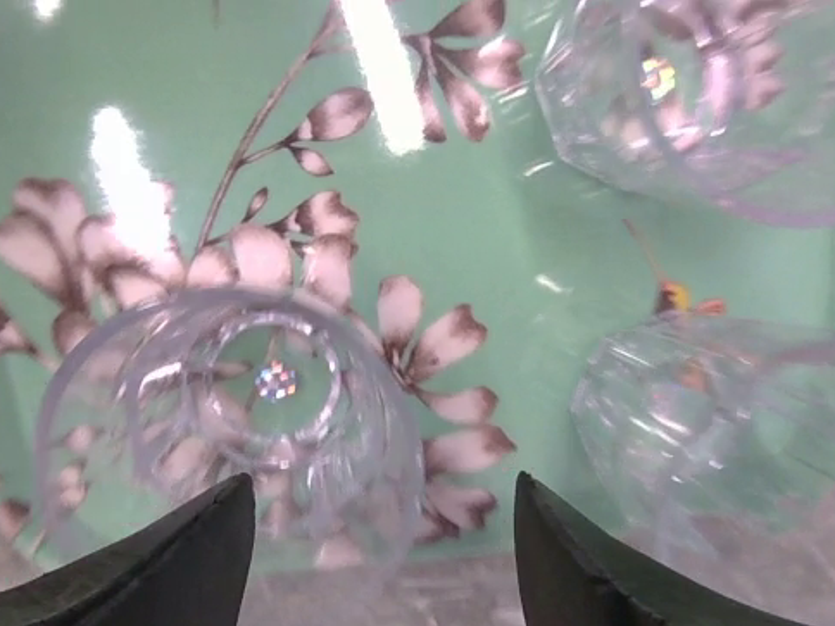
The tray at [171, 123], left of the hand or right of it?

Left for the tray at [171, 123].

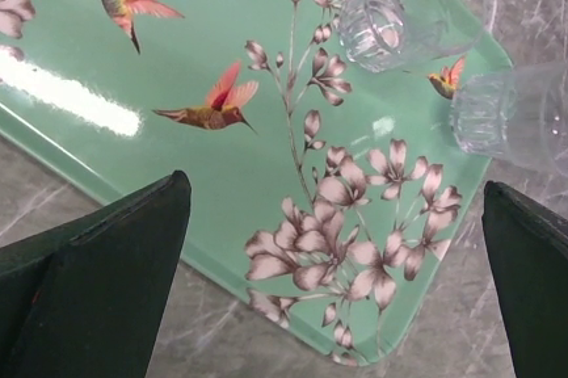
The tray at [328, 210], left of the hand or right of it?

Left for the tray at [328, 210].

